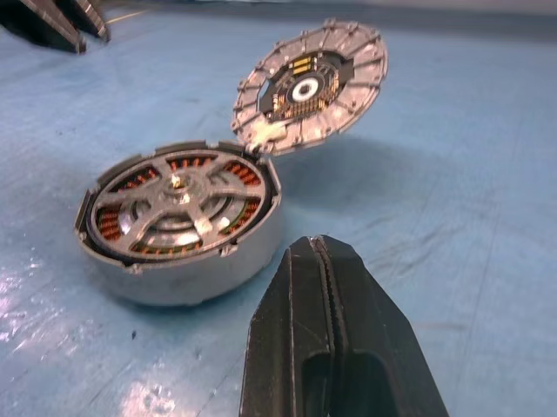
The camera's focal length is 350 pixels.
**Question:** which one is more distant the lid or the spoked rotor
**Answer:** the lid

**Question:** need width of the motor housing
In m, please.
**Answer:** around 0.087m

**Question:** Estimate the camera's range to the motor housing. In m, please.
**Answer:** around 0.140m

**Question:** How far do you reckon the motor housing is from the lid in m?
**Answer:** around 0.122m

